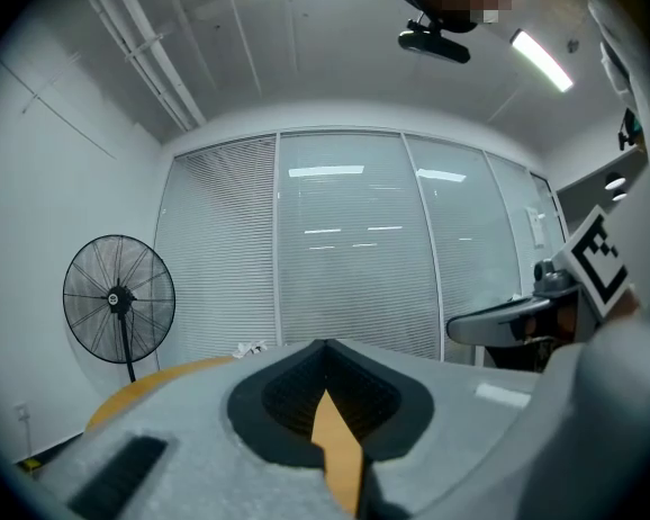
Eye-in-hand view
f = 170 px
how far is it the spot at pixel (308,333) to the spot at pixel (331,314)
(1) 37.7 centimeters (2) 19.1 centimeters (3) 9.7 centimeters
(2) 19.1 centimeters
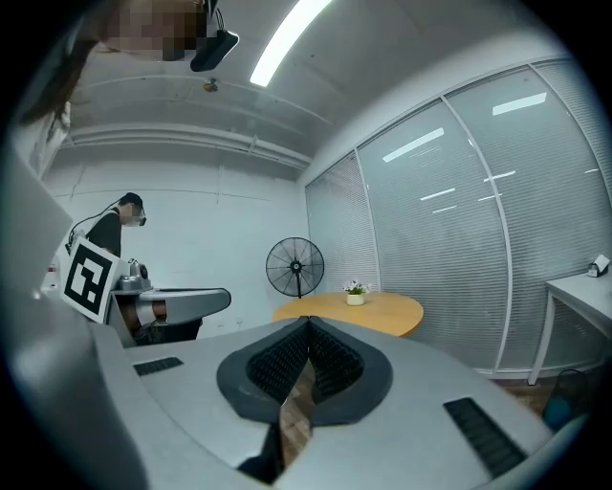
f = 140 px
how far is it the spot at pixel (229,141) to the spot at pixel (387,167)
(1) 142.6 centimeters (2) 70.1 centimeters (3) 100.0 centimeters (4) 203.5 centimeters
(4) 203.5 centimeters
